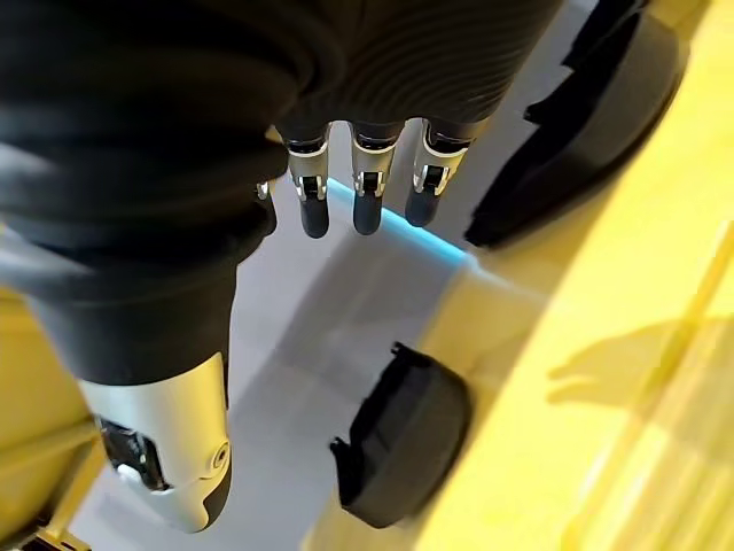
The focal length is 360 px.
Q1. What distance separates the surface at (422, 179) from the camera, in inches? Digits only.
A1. 6.2

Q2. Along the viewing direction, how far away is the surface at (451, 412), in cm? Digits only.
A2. 22.0

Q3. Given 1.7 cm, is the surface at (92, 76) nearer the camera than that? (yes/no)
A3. No.

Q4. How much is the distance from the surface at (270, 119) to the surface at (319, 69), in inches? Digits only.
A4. 0.5

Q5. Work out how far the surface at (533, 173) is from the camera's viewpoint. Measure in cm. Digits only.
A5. 25.5

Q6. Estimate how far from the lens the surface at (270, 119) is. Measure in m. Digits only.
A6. 0.057

